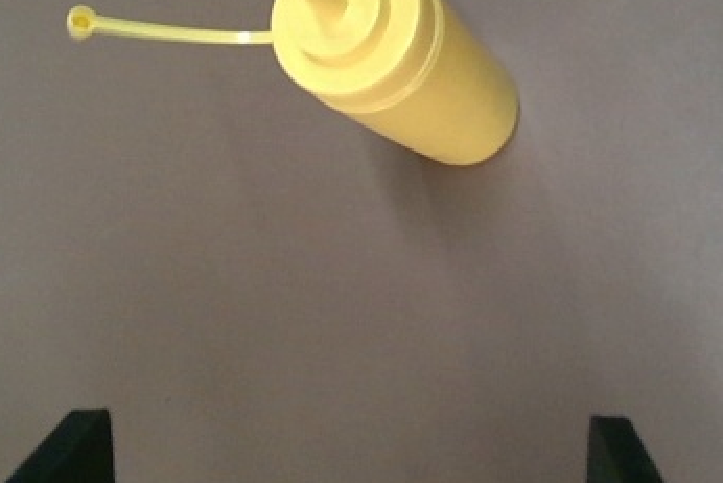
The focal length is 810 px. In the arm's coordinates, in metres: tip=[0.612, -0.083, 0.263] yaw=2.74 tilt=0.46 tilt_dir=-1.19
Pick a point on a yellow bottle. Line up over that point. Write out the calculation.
Yellow bottle: at (389, 51)
Going straight down, the gripper lands at: (557, 356)
Gap right in the picture ≈ -0.029 m
Gap up in the picture ≈ 0.114 m
Picture right, in the arm's axes = (cos(yaw), sin(yaw)) = (cos(2.74), sin(2.74)) = (-0.920, 0.391)
Picture up, in the arm's axes = (-sin(yaw), cos(yaw)) = (-0.391, -0.920)
Move = gap right × picture right + gap up × picture up = -0.029 × (-0.920, 0.391) + 0.114 × (-0.391, -0.920) = (-0.018, -0.116) m
New position = tip + move = (0.612, -0.083) + (-0.018, -0.116) = (0.594, -0.199) m
Distance to move = √((-0.018)² + (-0.116)²) = 0.117 m
Lined up already (within 0.02 m)? 0.117 ≥ 0.02, so no
